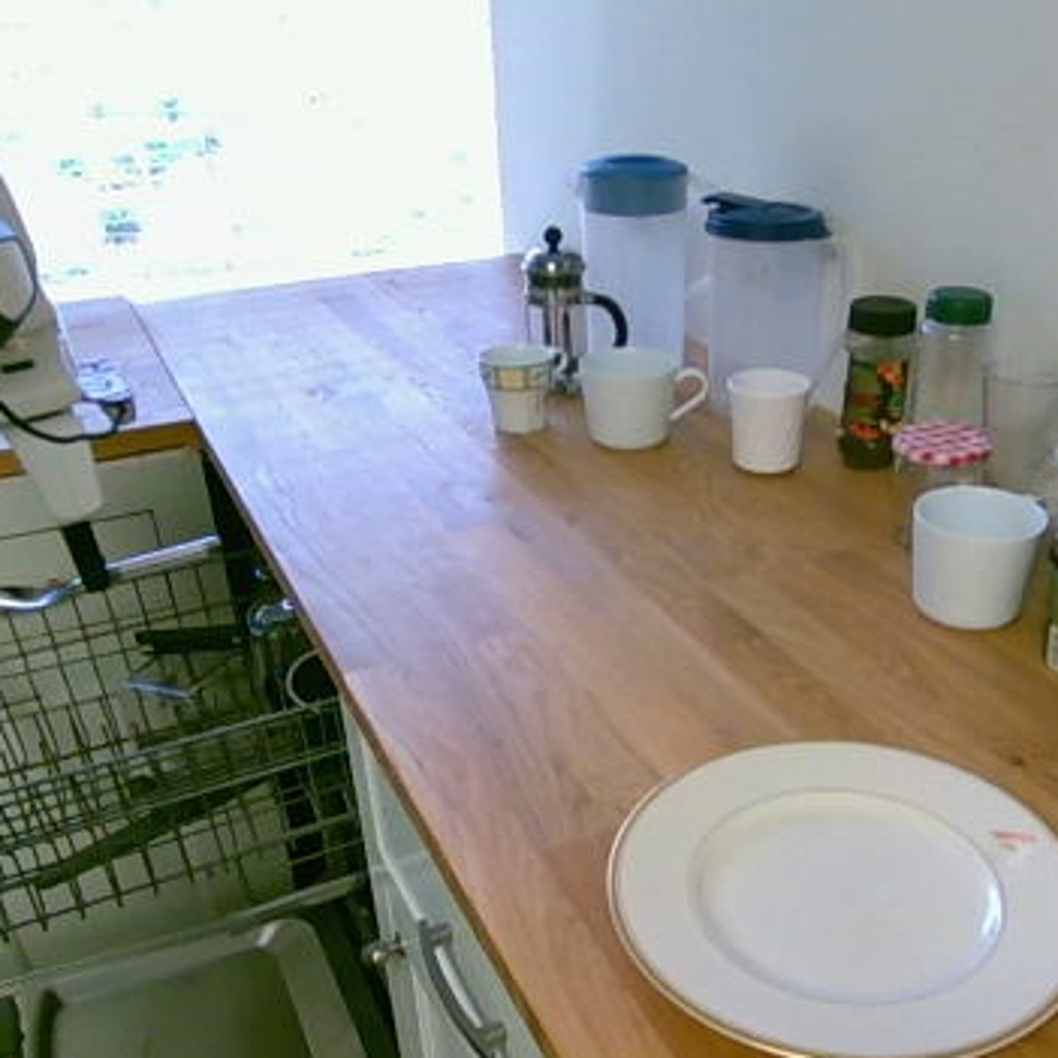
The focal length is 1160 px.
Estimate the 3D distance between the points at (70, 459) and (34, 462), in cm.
2.3
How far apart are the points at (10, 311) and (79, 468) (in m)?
0.119
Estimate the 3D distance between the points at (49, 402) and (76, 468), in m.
0.049
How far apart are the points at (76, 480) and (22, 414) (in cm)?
5.6
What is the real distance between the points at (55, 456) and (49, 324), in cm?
10.5
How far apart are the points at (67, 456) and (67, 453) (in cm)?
0.2
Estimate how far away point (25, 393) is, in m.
0.814
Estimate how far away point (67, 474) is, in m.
0.841
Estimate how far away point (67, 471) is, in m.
0.840
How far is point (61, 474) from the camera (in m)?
0.839
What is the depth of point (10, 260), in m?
0.770
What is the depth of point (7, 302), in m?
0.762
